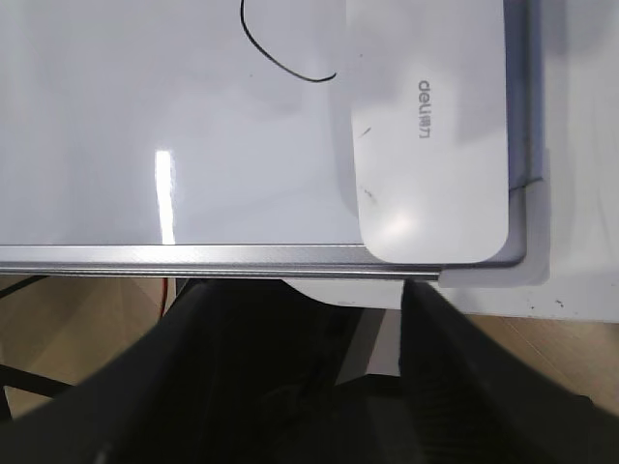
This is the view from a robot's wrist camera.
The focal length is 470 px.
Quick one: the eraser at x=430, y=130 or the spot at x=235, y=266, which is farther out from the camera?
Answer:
spot at x=235, y=266
